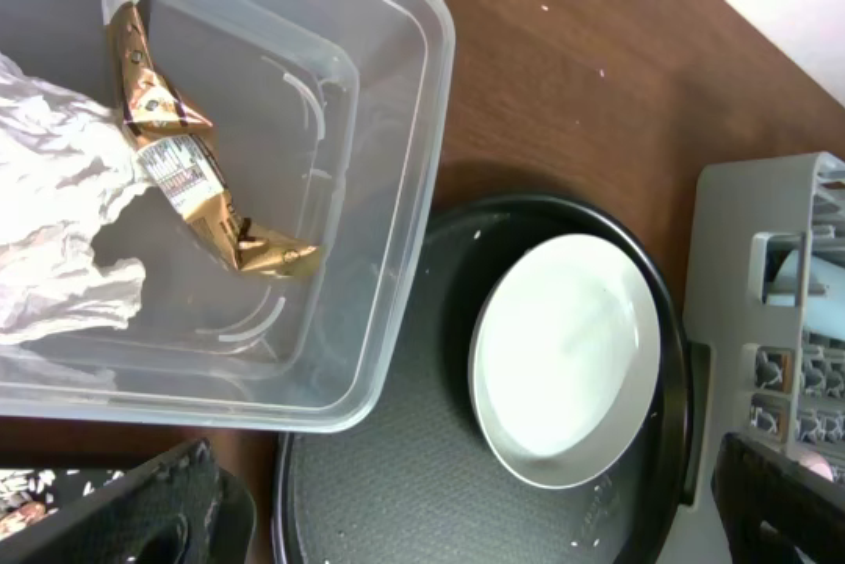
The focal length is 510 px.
How far would the fingers have to move in a straight line to touch the plate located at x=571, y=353? Measure in inches.
12.4 inches
How far would the fingers have to move in a straight line to touch the gold wrapper? Measure in inches.
7.7 inches
How far would the fingers have to move in a straight line to touch the white napkin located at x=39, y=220? Measure in inches.
8.1 inches
